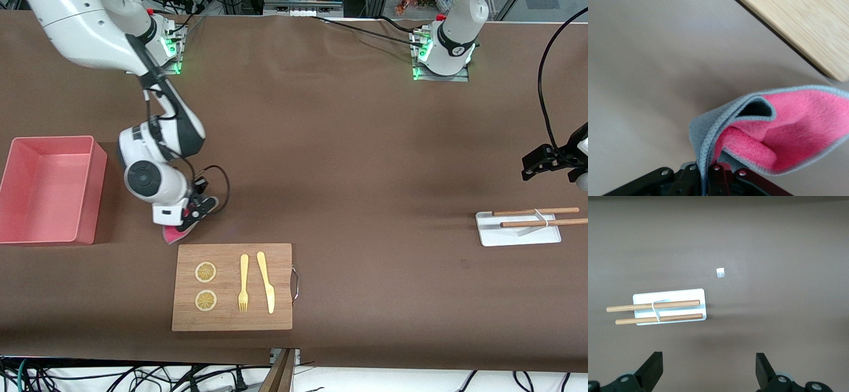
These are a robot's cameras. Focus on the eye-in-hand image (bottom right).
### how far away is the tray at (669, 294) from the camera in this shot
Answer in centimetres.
about 53.1 centimetres

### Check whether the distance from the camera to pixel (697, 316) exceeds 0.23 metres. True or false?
true

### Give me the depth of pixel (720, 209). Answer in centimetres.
about 52.1 centimetres

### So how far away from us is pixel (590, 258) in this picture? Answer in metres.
about 0.533 metres

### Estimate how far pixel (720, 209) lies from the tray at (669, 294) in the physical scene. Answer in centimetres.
about 32.8 centimetres

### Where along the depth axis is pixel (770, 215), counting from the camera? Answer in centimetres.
about 52.1 centimetres

